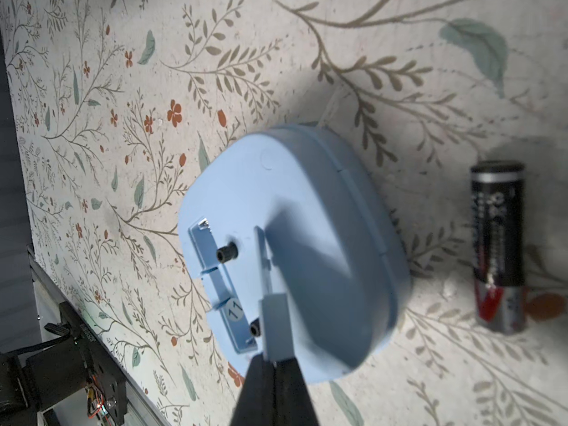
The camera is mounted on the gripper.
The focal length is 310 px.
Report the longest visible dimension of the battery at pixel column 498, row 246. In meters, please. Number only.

0.048

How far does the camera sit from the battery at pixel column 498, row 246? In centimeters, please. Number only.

8.9

